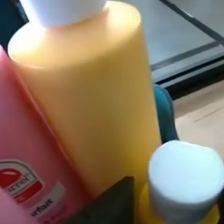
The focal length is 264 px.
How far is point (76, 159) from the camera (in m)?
0.113
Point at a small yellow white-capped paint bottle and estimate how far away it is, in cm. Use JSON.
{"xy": [179, 211], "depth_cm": 8.1}
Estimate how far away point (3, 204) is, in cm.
6.7
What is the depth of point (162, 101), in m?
0.156
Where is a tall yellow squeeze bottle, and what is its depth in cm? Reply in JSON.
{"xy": [96, 95], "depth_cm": 8.7}
